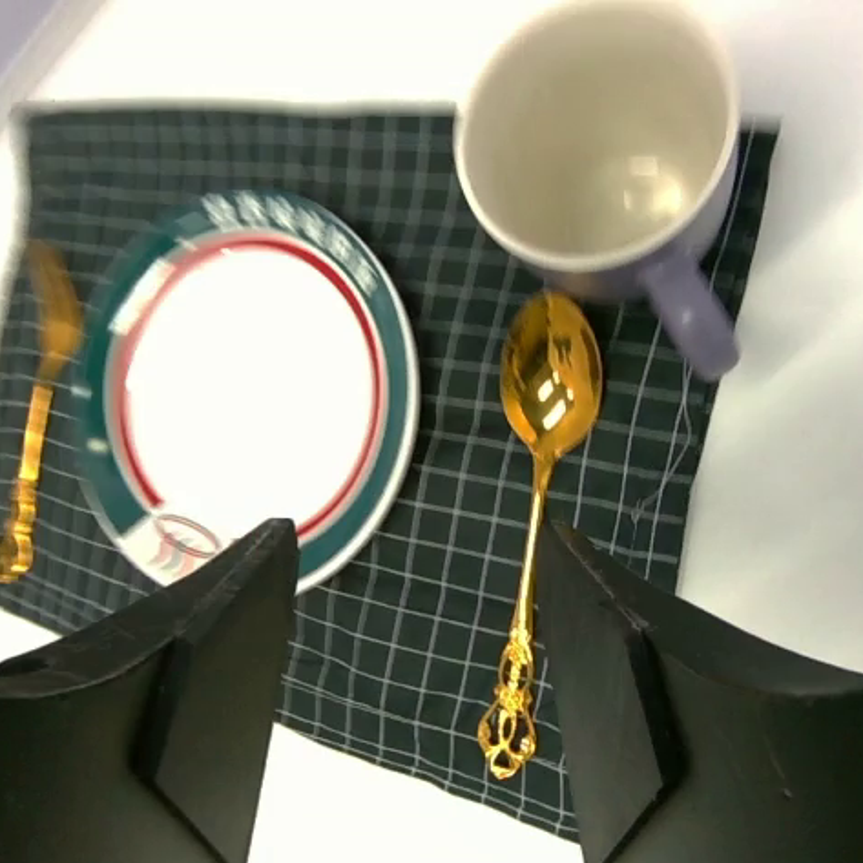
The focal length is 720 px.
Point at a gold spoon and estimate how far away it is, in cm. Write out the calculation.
Location: (61, 318)
Edges: (20, 576), (59, 253)
Span in pixels = √((59 − 20)² + (576 − 253)²) = 325 px
Real span ≈ 19.2 cm
Distance = focal length × real span ÷ span in pixels = 720 × 19.2 ÷ 325 = 42.5 cm
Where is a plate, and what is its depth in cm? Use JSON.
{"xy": [247, 387], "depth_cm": 36.1}
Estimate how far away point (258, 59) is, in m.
0.374
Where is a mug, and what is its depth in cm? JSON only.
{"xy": [599, 119], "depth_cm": 25.4}
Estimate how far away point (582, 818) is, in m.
0.109
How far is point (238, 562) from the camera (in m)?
0.116
